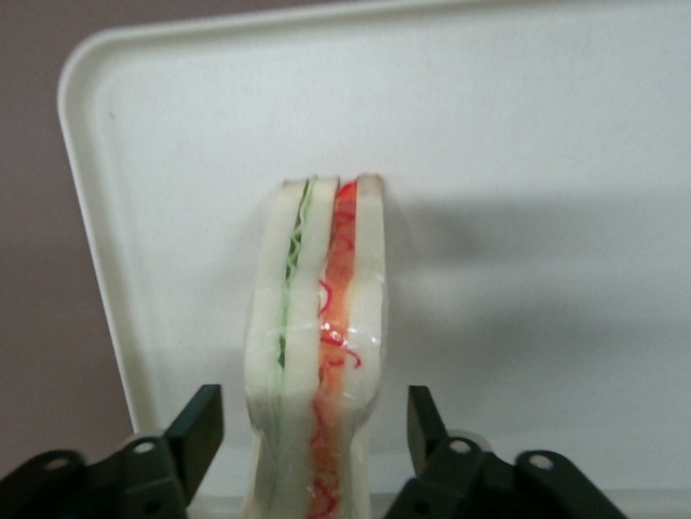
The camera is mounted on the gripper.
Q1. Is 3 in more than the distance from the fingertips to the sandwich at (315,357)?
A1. Yes.

